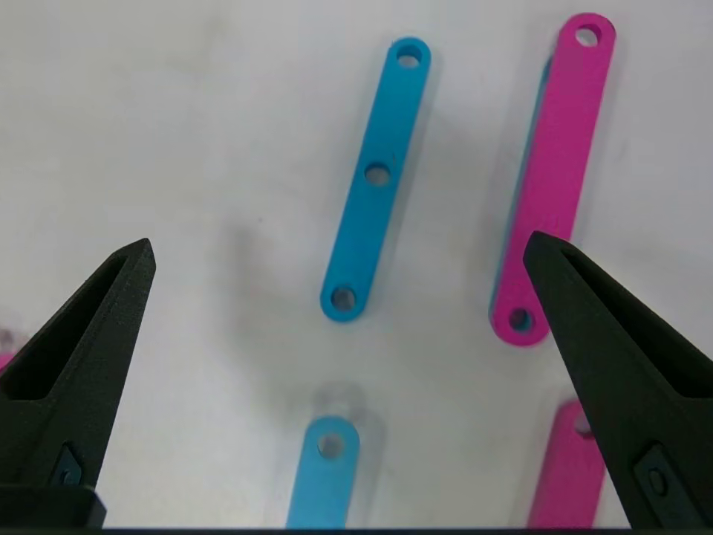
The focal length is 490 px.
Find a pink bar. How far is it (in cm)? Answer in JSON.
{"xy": [550, 188], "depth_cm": 17.5}
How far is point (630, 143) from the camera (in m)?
0.187
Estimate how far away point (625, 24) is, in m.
0.194
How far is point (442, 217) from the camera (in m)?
0.189
